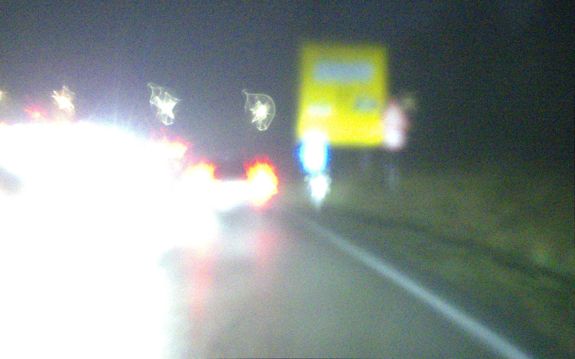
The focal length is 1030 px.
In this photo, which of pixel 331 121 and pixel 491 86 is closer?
pixel 491 86

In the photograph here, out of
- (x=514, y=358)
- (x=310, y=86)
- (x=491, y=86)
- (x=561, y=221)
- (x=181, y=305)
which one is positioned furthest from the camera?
(x=310, y=86)

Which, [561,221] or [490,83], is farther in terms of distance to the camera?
[490,83]

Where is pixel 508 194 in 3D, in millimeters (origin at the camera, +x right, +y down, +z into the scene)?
(5375, 441, 24776)

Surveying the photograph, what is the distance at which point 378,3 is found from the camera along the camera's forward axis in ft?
133

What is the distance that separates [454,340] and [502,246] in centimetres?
1048

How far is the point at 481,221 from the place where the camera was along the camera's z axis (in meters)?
23.0

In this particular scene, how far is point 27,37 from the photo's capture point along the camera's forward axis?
30.3 m

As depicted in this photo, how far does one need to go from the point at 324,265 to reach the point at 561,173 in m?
18.4

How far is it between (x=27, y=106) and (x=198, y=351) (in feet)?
77.8

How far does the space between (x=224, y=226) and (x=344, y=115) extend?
2029 cm

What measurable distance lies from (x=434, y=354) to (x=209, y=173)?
1361cm

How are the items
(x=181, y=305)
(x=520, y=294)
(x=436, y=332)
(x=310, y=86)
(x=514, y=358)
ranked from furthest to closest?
(x=310, y=86) > (x=520, y=294) > (x=181, y=305) > (x=436, y=332) > (x=514, y=358)

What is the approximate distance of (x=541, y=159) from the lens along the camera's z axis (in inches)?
1038

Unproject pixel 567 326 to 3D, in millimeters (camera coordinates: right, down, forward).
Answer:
(2539, 1348, 9239)

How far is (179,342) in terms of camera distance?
27.9 feet

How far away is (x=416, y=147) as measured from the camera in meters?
31.8

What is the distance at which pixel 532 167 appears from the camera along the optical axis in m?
26.6

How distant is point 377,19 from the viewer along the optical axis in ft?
133

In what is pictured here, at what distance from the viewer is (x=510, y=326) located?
974 centimetres

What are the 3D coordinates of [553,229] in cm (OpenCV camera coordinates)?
(476, 95, 1823)

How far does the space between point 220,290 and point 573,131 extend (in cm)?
1436
